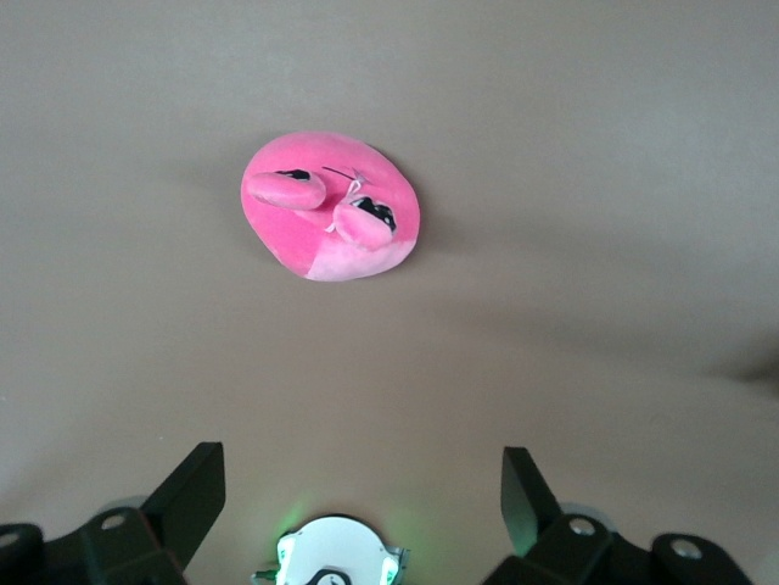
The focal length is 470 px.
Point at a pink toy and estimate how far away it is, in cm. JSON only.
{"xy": [334, 210], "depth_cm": 39.6}
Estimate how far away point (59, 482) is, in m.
0.721
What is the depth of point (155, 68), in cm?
52.3
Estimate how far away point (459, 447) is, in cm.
64.5
